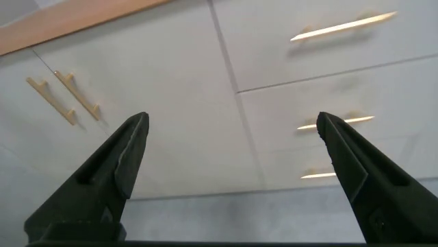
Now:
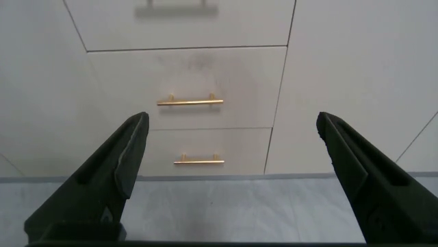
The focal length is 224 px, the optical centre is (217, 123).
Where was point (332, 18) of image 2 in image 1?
out of view
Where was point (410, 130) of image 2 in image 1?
out of view
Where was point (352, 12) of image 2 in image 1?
out of view
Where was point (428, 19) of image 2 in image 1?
out of view
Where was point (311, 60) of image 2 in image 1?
out of view
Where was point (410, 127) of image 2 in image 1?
out of view
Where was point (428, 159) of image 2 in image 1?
out of view
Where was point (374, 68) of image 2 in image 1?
out of view
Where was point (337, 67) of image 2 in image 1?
out of view
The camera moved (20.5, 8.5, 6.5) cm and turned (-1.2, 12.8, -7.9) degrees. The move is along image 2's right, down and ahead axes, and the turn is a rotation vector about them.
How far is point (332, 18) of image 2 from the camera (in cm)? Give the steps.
In image 1: out of view, so can't triangulate
Estimated depth ≈ 38.4 cm
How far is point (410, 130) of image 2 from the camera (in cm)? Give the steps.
In image 1: out of view, so can't triangulate
Estimated depth ≈ 59.5 cm
